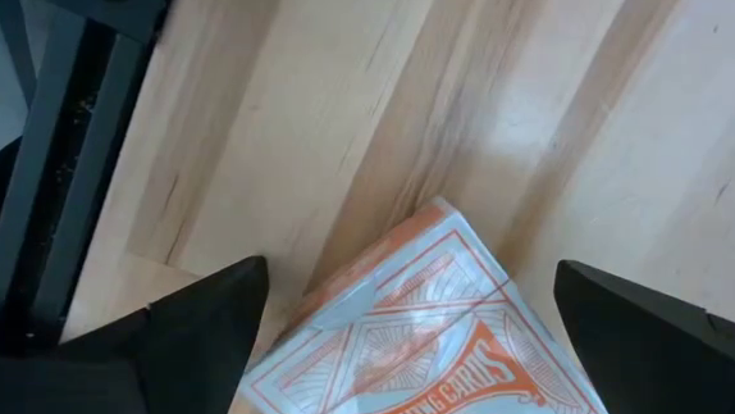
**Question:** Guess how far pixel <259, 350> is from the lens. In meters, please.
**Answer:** about 0.110 m

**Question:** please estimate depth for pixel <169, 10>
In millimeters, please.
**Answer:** about 89 mm

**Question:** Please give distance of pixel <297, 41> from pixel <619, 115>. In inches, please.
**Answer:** about 3.2 in

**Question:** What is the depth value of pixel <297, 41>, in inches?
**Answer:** about 3.7 in

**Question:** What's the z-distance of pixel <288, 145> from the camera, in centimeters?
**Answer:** about 9.8 cm

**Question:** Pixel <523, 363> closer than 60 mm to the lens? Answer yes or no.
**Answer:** no

